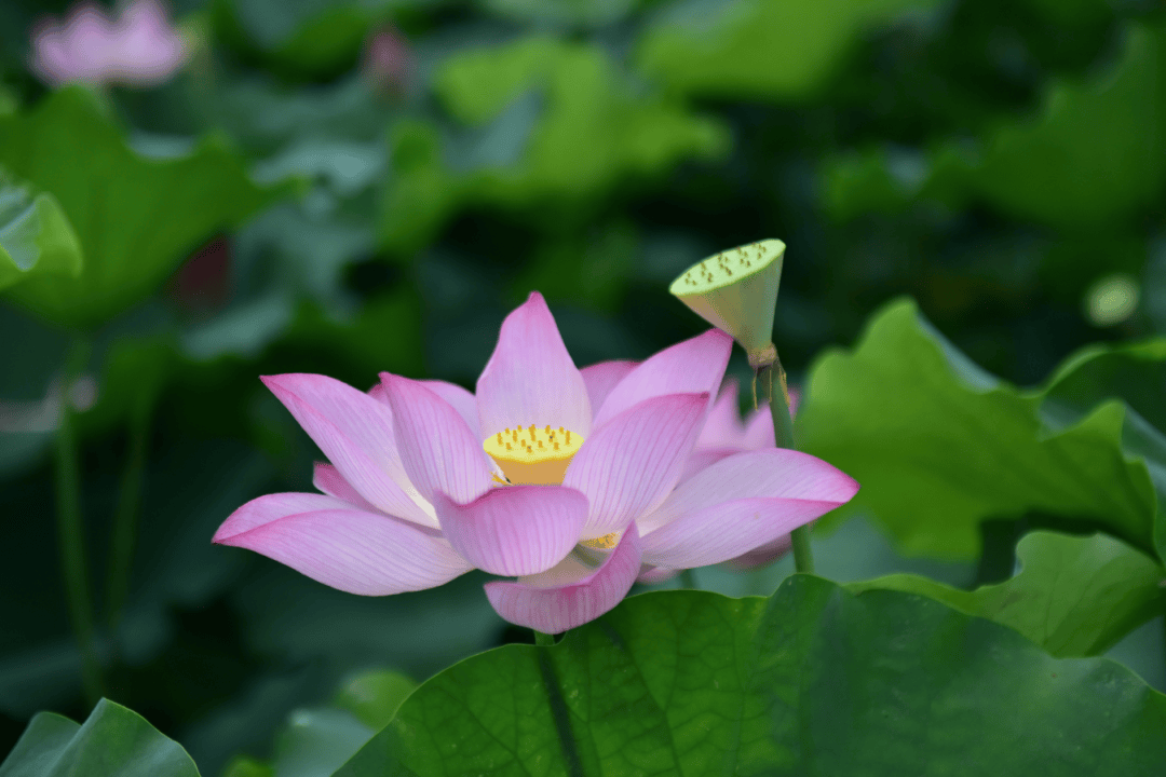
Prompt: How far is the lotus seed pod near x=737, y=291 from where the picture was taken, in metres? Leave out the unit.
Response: 0.517

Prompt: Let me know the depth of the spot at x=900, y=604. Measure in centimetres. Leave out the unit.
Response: 53.1

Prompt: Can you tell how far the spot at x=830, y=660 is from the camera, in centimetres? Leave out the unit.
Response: 52.8

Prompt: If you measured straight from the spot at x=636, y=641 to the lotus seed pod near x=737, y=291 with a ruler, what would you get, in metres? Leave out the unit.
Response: 0.132

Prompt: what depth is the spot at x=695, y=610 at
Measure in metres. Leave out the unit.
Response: 0.530

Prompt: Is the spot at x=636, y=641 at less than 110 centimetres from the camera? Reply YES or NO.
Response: YES

